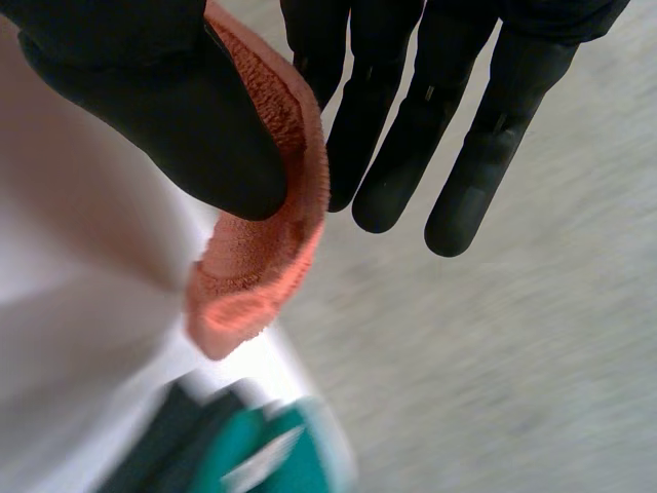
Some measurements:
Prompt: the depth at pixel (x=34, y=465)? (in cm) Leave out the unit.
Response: 23.3

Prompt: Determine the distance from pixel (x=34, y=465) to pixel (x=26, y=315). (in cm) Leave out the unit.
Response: 9.7

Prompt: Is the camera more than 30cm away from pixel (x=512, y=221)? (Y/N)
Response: Y

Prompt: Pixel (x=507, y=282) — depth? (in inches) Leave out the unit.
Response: 22.1

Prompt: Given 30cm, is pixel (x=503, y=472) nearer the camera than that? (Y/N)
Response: N

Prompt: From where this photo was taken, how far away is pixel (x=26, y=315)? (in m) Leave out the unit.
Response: 0.276

